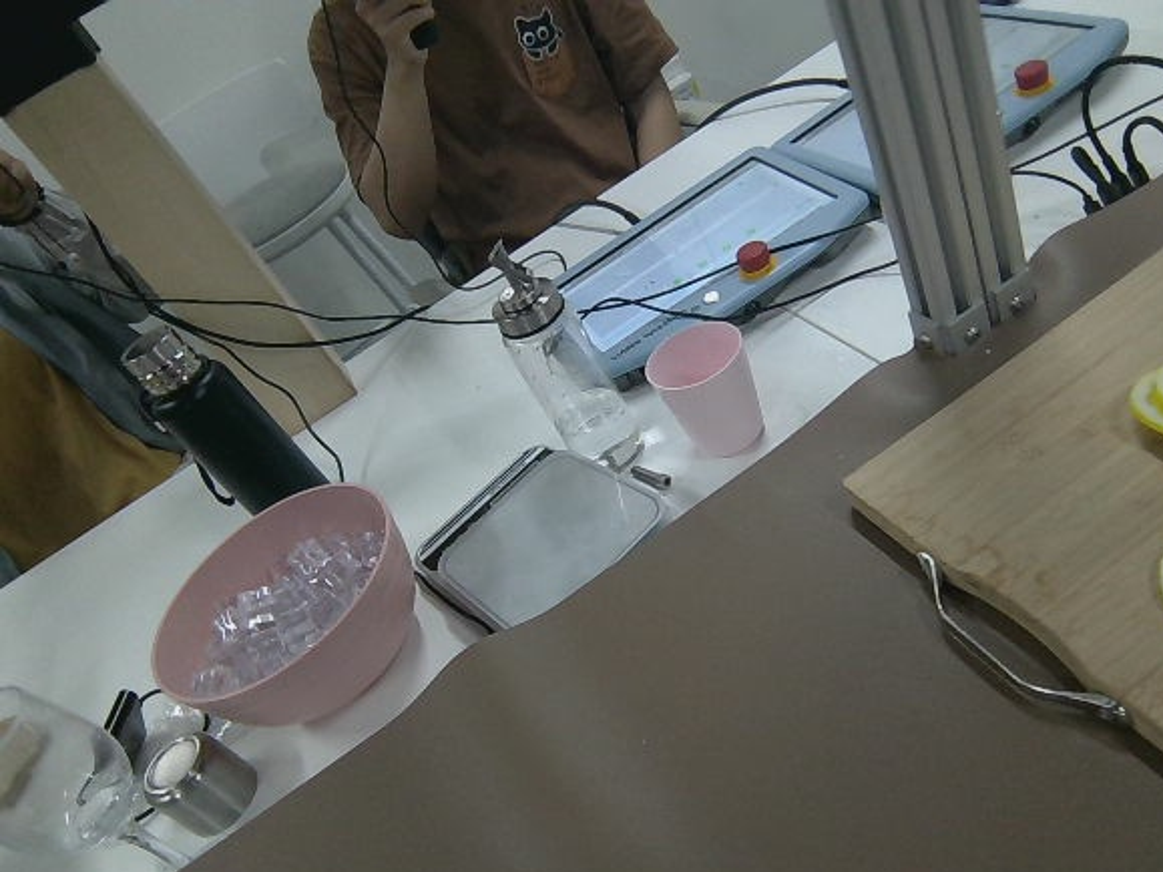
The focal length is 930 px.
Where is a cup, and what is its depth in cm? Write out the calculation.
Location: (698, 370)
Endpoints: (677, 334), (754, 439)
Span in the image = sqrt((754 - 677)^2 + (439 - 334)^2) = 130 px
True span: about 9.9 cm
Distance = focal length * true span / span in the image = 930 * 9.9 / 130 = 70.8 cm
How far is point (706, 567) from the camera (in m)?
0.500
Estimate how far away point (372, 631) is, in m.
0.630
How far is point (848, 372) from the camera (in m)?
0.729
